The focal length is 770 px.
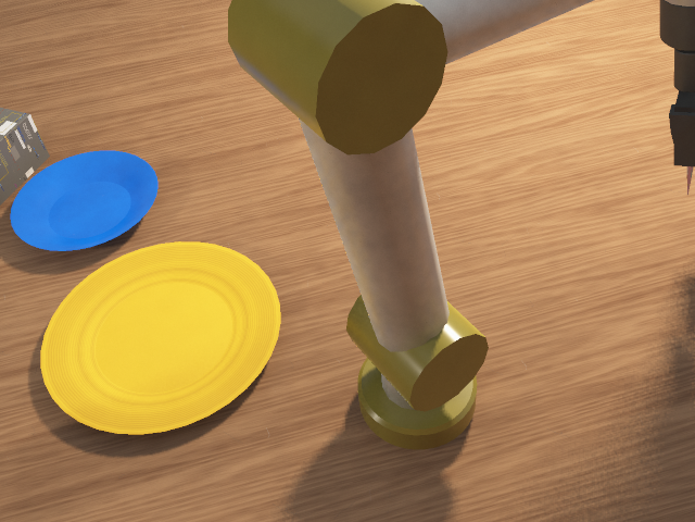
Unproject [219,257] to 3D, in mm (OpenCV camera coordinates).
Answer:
(-153, -5, 924)

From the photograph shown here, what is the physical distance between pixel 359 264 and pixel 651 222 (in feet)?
1.654

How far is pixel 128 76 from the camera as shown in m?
1.231

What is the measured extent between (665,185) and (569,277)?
0.676 feet

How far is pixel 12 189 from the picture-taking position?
105.4 cm

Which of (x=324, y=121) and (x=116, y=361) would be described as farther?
(x=116, y=361)

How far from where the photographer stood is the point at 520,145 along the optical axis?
104.2 centimetres

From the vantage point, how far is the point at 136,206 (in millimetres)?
1006

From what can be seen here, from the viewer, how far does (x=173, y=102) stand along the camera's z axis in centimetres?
117.3

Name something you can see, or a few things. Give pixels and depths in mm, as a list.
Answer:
- plate (84, 200): 1028 mm

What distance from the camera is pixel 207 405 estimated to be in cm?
78.3

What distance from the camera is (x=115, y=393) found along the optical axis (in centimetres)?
81.0

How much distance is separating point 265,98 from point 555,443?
67.8 cm

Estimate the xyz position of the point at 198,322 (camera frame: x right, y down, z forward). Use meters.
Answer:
(-0.169, 0.069, 0.871)

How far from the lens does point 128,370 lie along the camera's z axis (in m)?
0.833

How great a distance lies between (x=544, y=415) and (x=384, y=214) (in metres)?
0.348

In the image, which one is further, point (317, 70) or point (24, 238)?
point (24, 238)

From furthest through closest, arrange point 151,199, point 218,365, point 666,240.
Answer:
point 151,199
point 666,240
point 218,365
